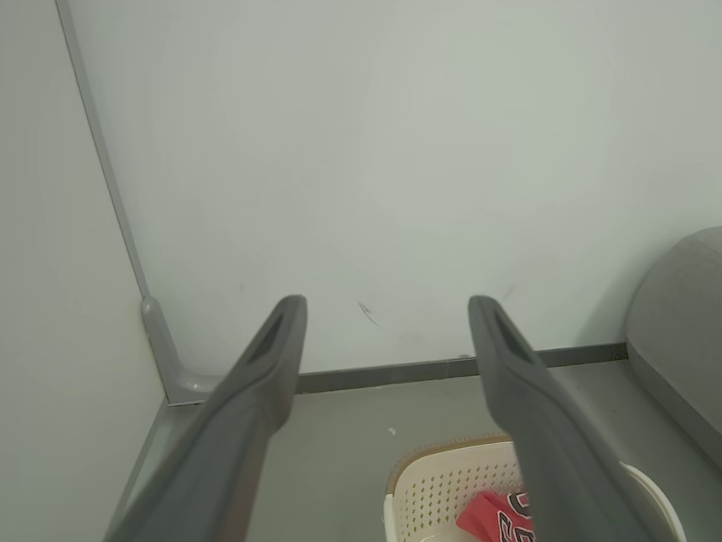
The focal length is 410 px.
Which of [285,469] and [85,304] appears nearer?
[85,304]

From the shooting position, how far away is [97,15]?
482 mm

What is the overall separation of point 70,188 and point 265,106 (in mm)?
248

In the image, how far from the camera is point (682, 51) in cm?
53.3

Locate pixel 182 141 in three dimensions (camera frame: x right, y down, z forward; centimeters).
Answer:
(-23.9, -17.4, 56.3)

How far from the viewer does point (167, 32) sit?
1.631ft

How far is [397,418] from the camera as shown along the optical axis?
0.739 metres

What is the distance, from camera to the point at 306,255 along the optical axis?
0.663m

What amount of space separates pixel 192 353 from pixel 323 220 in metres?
0.330

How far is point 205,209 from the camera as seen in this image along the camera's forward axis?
612 mm

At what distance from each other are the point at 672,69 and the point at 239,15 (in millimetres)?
609

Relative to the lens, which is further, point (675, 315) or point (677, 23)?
point (675, 315)

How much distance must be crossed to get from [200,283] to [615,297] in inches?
29.44

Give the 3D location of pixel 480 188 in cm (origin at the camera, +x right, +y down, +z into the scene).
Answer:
(18.6, -12.8, 62.8)

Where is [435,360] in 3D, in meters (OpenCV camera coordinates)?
(0.146, 0.175, 0.800)

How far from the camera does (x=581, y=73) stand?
0.547 meters

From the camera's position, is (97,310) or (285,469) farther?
(285,469)

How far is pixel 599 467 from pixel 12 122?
52.7 cm

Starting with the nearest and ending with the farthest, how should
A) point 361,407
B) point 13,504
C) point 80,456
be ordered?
point 13,504 → point 80,456 → point 361,407

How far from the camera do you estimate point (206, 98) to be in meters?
0.539

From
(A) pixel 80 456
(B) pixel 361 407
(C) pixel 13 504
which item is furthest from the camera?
(B) pixel 361 407

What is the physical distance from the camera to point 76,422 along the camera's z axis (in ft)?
1.560

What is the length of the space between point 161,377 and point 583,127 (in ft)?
2.500
